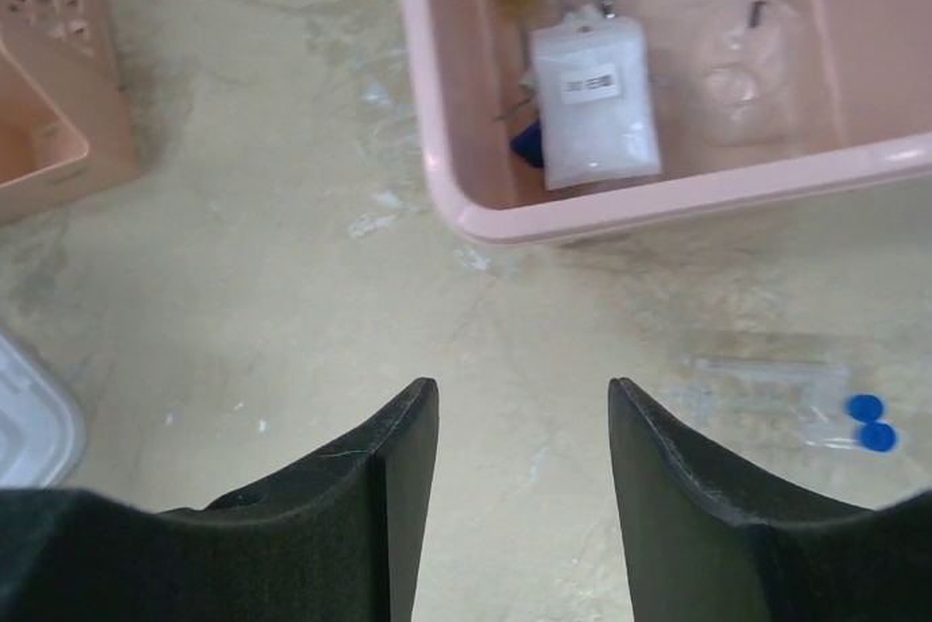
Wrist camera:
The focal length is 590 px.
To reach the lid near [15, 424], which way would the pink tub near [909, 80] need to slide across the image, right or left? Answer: Left.
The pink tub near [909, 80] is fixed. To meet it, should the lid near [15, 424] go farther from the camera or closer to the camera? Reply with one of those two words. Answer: Closer.
